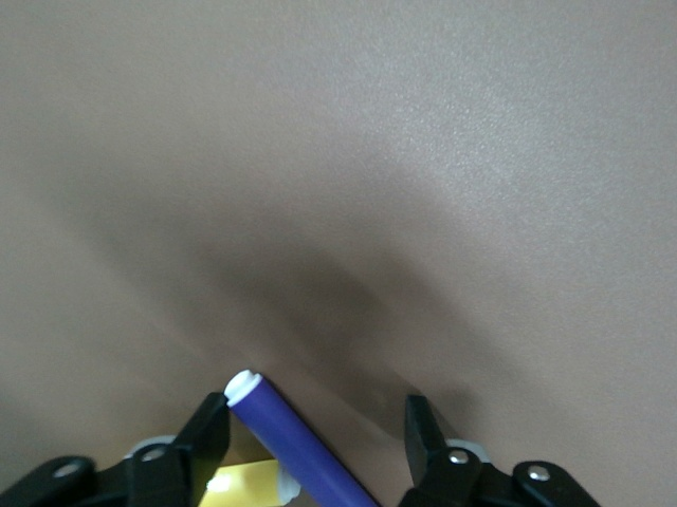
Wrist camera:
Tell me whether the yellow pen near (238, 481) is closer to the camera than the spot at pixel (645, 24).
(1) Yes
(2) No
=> 2
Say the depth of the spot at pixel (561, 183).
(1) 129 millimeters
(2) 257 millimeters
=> 1
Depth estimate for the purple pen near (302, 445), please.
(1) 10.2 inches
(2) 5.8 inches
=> 2
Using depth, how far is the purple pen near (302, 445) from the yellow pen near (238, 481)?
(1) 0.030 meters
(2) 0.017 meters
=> 1
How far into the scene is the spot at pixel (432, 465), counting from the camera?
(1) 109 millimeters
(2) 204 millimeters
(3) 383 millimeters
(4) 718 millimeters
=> 1
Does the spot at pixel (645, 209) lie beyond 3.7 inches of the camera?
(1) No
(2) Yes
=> 2
